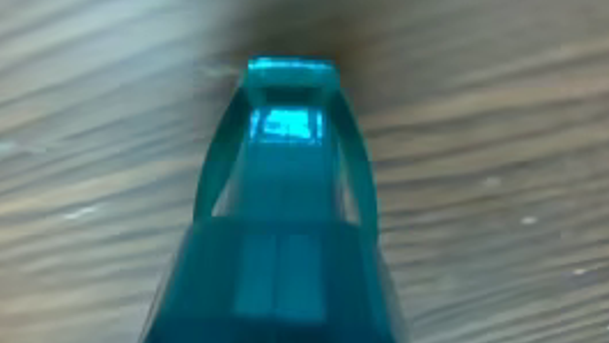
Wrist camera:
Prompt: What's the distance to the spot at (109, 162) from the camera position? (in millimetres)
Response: 230

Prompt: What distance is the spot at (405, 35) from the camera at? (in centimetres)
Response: 22.2

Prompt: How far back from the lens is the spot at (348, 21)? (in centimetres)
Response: 22.0

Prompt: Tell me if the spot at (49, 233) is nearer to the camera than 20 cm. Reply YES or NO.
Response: NO

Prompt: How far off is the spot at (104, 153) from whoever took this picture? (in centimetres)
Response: 22.9

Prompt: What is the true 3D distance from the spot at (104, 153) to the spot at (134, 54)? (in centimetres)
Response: 3.2

